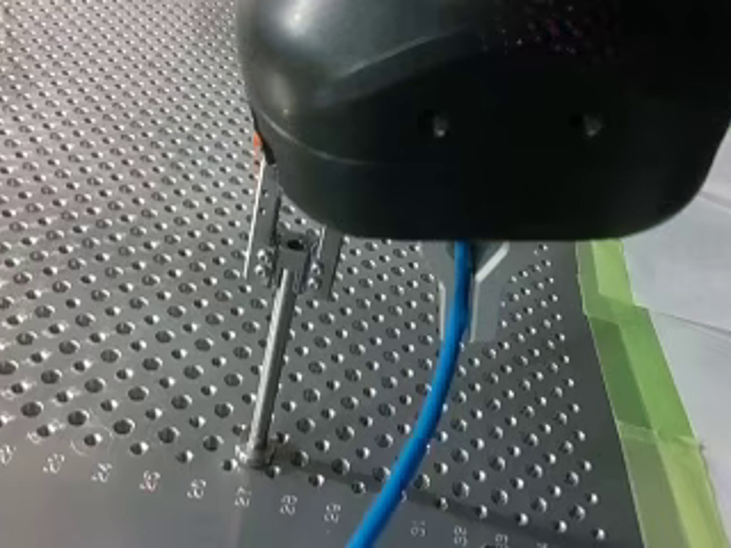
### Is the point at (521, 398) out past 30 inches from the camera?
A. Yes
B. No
B

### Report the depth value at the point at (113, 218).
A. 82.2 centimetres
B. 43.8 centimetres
B

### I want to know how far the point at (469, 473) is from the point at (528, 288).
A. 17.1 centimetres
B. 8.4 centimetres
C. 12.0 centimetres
A

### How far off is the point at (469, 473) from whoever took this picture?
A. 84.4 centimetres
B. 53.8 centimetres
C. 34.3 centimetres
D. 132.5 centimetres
C

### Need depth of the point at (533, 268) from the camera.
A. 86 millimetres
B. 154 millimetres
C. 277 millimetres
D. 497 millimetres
D

